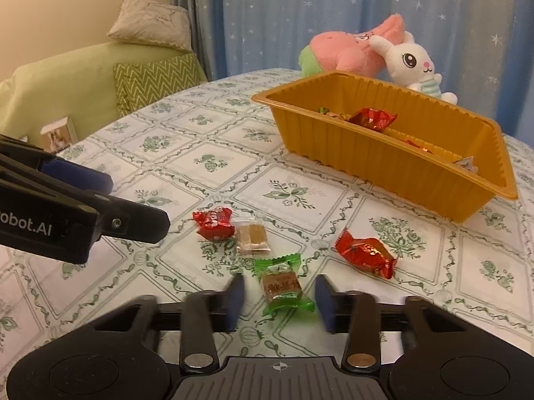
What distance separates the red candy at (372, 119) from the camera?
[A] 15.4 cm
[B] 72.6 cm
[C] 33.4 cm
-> C
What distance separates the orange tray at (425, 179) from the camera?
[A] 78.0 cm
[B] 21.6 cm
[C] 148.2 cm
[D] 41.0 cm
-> B
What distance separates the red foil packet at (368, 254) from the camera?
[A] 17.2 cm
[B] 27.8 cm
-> A
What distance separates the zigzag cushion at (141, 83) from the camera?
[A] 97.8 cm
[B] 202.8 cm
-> A
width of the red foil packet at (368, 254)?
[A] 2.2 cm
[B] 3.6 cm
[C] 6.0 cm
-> A
